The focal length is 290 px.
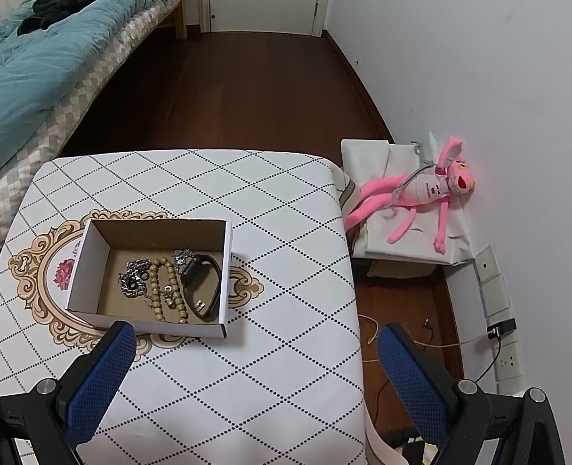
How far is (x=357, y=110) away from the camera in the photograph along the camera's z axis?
1.37 m

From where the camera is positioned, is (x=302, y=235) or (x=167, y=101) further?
(x=167, y=101)

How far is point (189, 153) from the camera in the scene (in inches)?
18.05

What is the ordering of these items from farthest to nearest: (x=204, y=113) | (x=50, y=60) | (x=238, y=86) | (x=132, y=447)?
(x=238, y=86), (x=204, y=113), (x=50, y=60), (x=132, y=447)

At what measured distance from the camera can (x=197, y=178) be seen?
1.415 ft

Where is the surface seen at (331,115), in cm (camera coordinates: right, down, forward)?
(22.8, -55.9, 130.9)

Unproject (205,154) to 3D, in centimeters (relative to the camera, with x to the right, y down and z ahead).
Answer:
(-13.2, -13.1, 46.0)

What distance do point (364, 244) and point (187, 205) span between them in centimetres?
45.9

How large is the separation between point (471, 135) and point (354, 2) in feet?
4.05

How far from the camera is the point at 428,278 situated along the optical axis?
35.08 inches

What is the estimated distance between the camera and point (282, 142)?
1.16m

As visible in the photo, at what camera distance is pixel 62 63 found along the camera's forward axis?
45.0cm

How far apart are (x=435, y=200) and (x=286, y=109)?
83.0 cm

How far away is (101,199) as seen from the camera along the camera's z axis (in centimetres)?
38.9

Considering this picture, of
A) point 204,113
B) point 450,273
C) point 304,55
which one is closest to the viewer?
point 450,273

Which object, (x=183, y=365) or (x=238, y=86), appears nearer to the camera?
(x=183, y=365)

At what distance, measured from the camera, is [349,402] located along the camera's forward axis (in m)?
0.29

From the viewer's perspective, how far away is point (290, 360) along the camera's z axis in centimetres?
31.2

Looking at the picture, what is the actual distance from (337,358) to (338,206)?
0.23 metres

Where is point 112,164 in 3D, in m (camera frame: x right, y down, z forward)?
(-0.297, -0.121, 0.428)

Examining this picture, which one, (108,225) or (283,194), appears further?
(283,194)

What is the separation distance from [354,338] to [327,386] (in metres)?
0.07

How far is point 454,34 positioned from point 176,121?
1.14 meters
